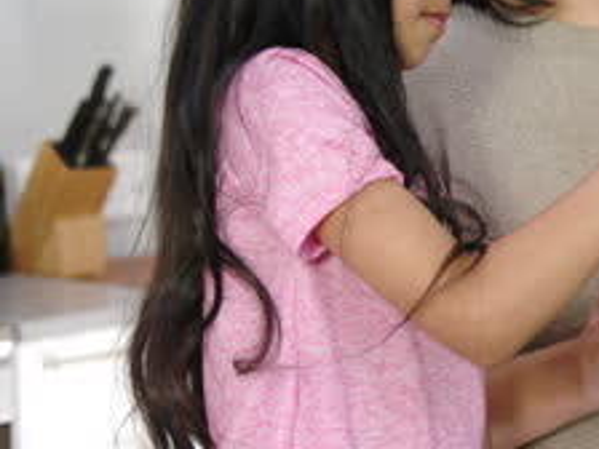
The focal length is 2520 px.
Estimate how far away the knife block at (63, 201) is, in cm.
384.0
